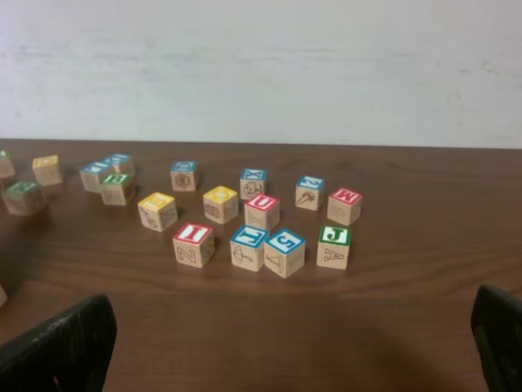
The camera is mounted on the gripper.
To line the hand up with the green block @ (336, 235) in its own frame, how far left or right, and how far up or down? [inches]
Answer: Aligning the claw with the green block @ (336, 235) in gripper coordinates takes 1.9 inches to the right and 4.3 inches down.
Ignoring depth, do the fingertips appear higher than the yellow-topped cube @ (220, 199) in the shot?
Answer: Nope.
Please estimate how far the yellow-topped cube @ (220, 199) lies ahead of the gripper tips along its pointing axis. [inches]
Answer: Roughly 11.4 inches ahead of the tips.
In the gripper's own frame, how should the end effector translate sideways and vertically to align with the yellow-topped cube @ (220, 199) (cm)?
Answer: Move the gripper 7.6 centimeters to the left and 10.0 centimeters down.
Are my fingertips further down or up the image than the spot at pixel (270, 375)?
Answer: In the image, the fingertips appear further up.
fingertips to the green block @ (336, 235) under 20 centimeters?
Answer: nope
